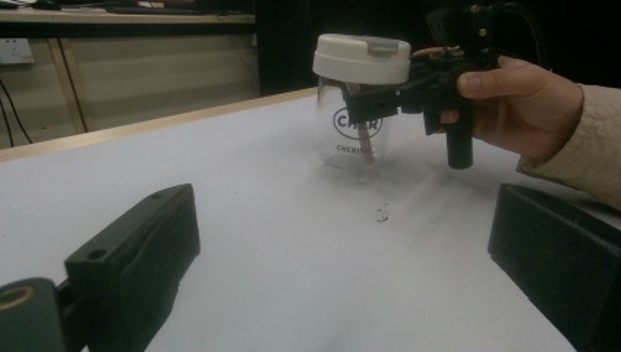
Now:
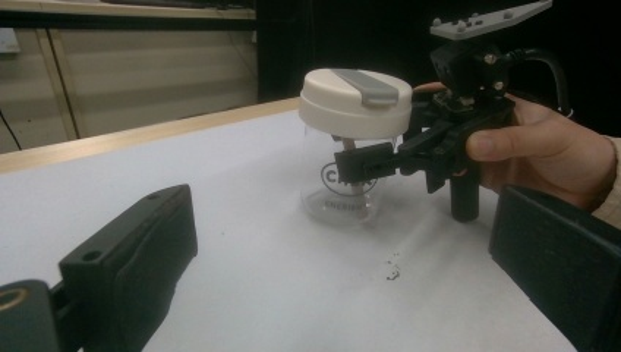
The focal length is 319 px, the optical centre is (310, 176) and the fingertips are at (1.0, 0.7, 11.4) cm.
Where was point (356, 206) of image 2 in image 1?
[364, 149]
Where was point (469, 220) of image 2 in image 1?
[464, 168]
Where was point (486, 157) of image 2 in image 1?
[474, 94]
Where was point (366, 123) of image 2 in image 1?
[372, 69]
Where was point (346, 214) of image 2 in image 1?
[355, 157]
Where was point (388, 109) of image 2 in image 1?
[390, 57]
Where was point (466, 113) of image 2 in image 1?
[457, 61]
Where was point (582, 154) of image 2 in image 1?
[555, 92]
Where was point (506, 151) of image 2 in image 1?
[490, 88]
